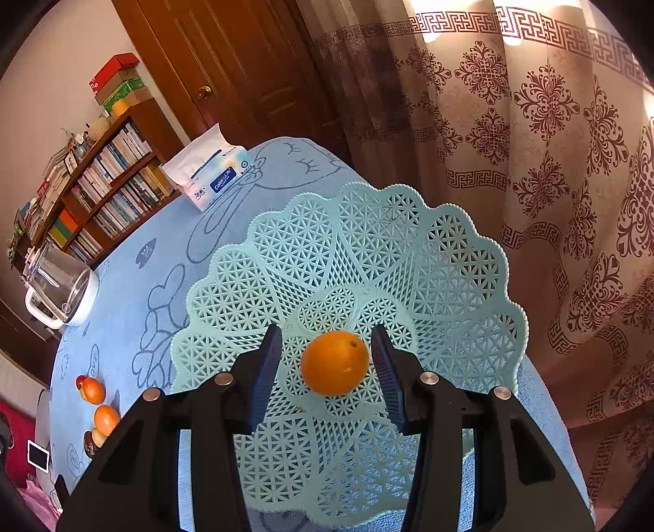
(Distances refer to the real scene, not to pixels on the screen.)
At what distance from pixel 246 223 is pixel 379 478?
29.1cm

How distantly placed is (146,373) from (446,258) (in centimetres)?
31.4

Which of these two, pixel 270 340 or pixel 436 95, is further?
pixel 436 95

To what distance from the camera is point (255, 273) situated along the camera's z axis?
203 mm

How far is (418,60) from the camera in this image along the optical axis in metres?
0.53

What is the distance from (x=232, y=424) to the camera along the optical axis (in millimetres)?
62

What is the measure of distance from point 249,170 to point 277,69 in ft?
3.07

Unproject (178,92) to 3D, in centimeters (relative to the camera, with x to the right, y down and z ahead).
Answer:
(-73.7, -89.0, 88.0)

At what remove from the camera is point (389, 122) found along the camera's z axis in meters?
0.76

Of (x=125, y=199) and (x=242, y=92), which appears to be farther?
(x=125, y=199)

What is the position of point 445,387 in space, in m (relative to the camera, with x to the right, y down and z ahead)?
(0.040, 0.039, 0.069)

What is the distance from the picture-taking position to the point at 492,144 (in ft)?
1.46

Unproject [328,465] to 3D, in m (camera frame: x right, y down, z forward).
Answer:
(0.002, 0.109, 0.108)

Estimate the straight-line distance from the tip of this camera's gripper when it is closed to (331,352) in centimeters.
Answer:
1.3

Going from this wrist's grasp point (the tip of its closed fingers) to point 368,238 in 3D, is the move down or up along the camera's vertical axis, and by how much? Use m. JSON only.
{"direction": "up", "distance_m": 0.060}

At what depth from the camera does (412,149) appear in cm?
84.0

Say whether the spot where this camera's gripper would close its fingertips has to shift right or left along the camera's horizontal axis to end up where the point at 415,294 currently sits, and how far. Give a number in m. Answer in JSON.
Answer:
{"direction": "right", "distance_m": 0.063}

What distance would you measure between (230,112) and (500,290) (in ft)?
4.43

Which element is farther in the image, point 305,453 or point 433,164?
point 433,164

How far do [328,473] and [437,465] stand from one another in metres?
0.09

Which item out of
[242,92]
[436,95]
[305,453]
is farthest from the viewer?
[242,92]

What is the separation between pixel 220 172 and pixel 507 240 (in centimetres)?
55.4

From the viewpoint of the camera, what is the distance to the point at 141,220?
1138 mm

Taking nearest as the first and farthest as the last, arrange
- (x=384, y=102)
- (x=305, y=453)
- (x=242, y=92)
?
(x=305, y=453), (x=384, y=102), (x=242, y=92)

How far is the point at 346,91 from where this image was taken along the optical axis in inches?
28.79

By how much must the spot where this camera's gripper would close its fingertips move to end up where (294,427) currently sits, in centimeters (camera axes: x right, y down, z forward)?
(-2.1, 6.5, 0.9)

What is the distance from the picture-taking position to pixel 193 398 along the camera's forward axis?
0.210 feet
